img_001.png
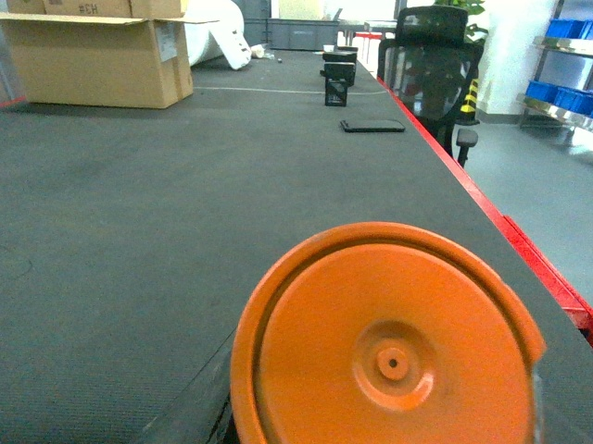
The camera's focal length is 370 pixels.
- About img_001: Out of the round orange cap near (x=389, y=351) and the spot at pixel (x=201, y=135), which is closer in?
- That would be the round orange cap near (x=389, y=351).
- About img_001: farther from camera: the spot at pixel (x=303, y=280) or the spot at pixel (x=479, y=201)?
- The spot at pixel (x=479, y=201) is the more distant one.
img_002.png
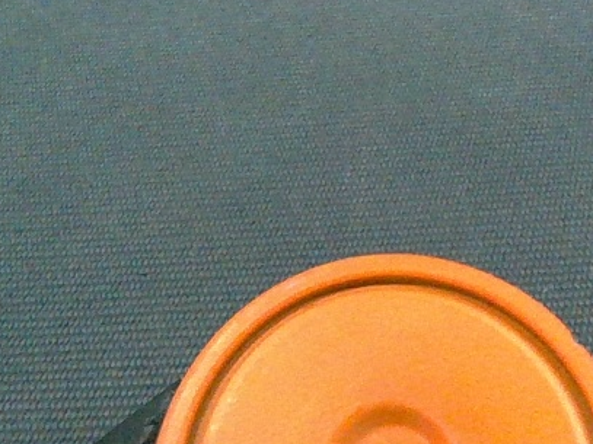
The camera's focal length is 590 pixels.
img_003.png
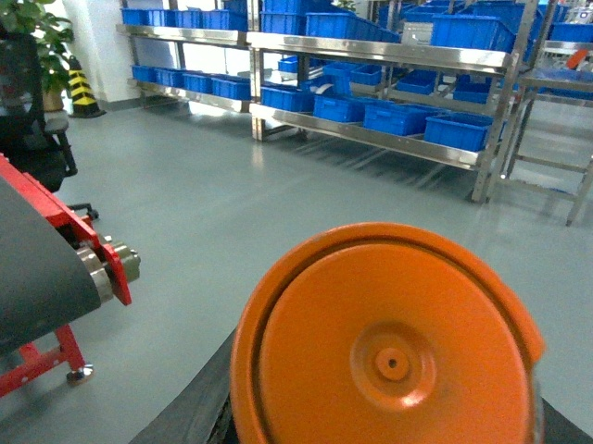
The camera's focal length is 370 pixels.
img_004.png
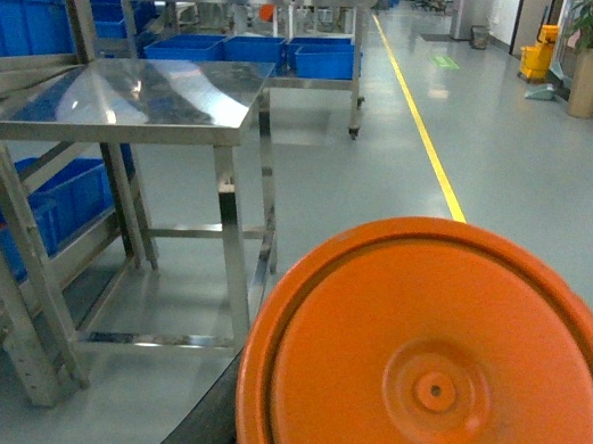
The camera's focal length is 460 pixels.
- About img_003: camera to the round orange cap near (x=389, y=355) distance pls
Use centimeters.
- The camera is 6.7 cm from the round orange cap near (x=389, y=355).
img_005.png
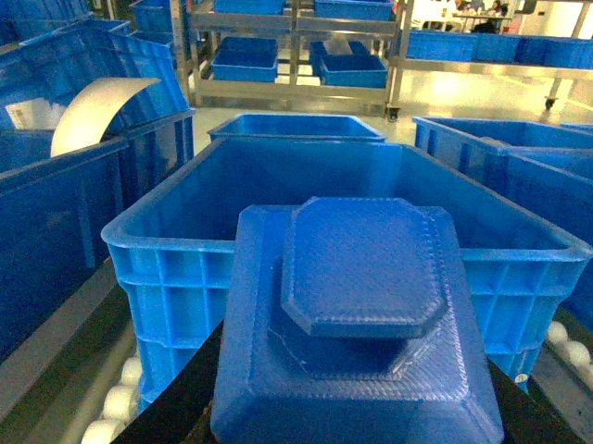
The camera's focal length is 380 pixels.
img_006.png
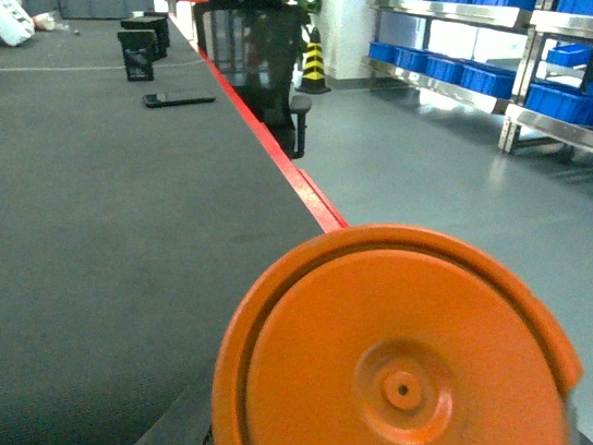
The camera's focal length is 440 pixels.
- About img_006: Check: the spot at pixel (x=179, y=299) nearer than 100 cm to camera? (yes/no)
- Yes
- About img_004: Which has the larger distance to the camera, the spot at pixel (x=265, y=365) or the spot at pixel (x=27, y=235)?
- The spot at pixel (x=27, y=235), it's more distant.
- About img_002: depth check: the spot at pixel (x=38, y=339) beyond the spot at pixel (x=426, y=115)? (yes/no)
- No
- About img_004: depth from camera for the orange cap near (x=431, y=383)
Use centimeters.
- I'd estimate 6.7 cm.
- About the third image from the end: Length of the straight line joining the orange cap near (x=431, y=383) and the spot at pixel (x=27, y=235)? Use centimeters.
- Looks like 116.2 cm.
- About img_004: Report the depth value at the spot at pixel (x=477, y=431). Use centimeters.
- Roughly 6.5 cm.
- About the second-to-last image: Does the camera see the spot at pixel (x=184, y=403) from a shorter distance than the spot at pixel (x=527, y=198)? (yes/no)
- Yes
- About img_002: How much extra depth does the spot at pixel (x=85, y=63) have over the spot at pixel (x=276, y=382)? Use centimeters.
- That's about 16.3 cm.
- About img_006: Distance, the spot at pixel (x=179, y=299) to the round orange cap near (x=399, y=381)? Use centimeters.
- The distance is about 40.8 cm.
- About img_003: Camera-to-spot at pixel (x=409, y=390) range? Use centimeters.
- Estimated at 6.6 cm.
